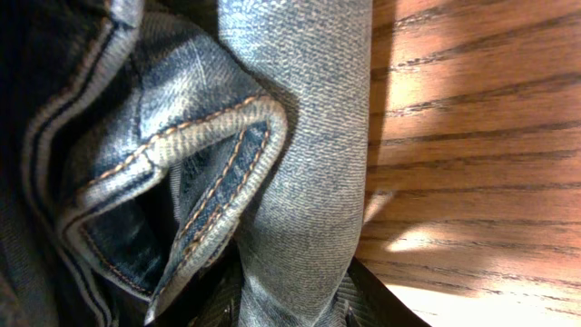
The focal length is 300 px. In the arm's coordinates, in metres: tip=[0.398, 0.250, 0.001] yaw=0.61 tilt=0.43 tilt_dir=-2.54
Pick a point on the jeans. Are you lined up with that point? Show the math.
Jeans: at (184, 145)
Where the gripper would land: (287, 270)
Offset right in the image ≈ -0.012 m
Offset up in the image ≈ 0.049 m
Image right, in the arm's axes = (cos(yaw), sin(yaw)) = (cos(0.61), sin(0.61)) = (0.820, 0.573)
Image up, in the arm's axes = (-sin(yaw), cos(yaw)) = (-0.573, 0.820)
Move = offset right × image right + offset up × image up = -0.012 × (0.820, 0.573) + 0.049 × (-0.573, 0.820) = (-0.038, 0.033) m
New position = tip + move = (0.398, 0.250) + (-0.038, 0.033) = (0.360, 0.283) m
Distance to move = √((-0.038)² + 0.033²) = 0.050 m
Lined up (within 0.02 m)? 0.050 ≥ 0.02, so no
